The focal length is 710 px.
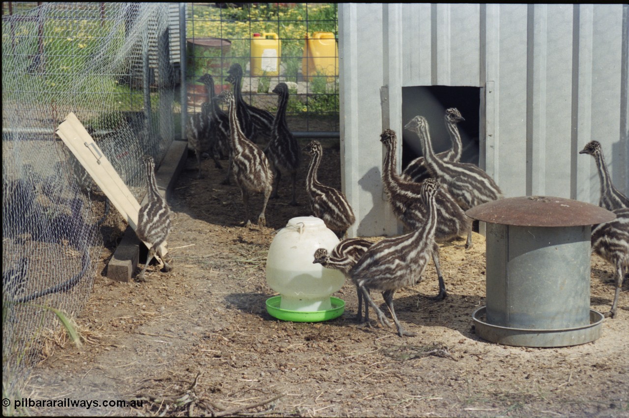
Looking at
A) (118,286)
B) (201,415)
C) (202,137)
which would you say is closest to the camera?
(201,415)

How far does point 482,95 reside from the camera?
340 inches

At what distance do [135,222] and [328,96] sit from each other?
6670 millimetres

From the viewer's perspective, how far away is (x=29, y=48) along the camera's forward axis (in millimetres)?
6094

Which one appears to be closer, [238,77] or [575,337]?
[575,337]

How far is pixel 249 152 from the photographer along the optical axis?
30.7ft

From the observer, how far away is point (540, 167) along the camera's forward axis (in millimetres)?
8641

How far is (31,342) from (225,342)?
1538 millimetres

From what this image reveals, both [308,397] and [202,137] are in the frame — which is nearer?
[308,397]

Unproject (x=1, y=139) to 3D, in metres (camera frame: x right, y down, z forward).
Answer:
(-2.02, -0.45, 4.62)

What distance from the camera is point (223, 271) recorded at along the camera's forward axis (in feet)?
25.8

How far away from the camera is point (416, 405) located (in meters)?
4.77

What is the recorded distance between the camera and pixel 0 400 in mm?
4180

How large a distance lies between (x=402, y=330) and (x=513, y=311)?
941 mm

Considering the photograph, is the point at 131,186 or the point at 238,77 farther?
the point at 238,77

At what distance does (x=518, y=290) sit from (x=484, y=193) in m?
2.41

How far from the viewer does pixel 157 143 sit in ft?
35.7

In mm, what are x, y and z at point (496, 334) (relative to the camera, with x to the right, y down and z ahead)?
(1497, 1026, 5871)

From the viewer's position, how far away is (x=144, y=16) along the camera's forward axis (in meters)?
9.55

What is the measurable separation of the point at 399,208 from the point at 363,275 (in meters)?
2.05

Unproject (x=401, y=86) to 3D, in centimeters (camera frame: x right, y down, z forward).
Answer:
(105, -147, 859)

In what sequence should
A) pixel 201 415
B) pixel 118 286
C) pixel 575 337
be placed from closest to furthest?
pixel 201 415
pixel 575 337
pixel 118 286

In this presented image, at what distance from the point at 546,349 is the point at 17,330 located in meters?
4.05
